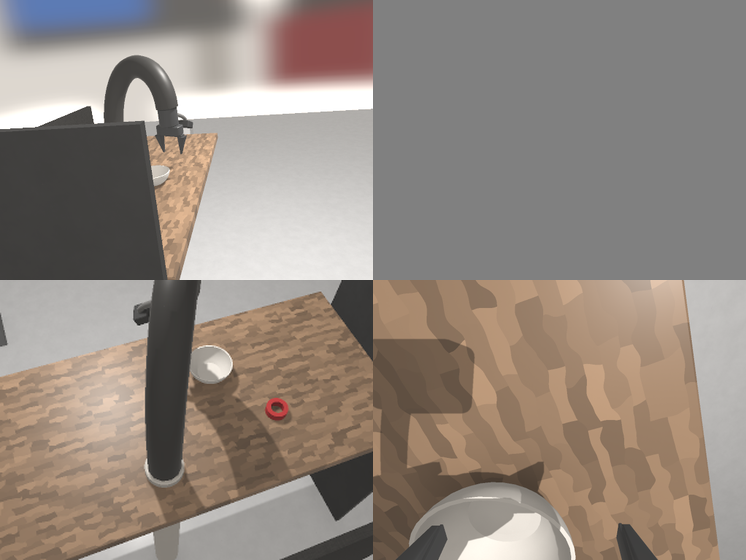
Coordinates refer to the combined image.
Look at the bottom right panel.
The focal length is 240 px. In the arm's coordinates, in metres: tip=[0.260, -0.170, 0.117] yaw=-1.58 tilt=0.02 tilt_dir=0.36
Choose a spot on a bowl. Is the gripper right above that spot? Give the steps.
Bowl: at (498, 525)
Where the gripper would land: (543, 430)
Gap right in the image: about -0.040 m
Gap up in the image: about -0.089 m
Image right, in the arm's axes = (cos(yaw), sin(yaw)) = (cos(-1.58), sin(-1.58)) = (-0.009, -1.000)
Image up, in the arm's axes = (-sin(yaw), cos(yaw)) = (1.000, -0.009)
Move = gap right * image right + gap up * image up = -0.040 * (-0.009, -1.000) + (-0.089) * (1.000, -0.009) = (-0.089, 0.041) m
New position = tip + move = (0.260, -0.170) + (-0.089, 0.041) = (0.171, -0.129) m
Length of the move = sqrt((-0.089)^2 + 0.041^2) = 0.098 m
Lined up (within 0.02 m)? 0.098 >= 0.02, so no
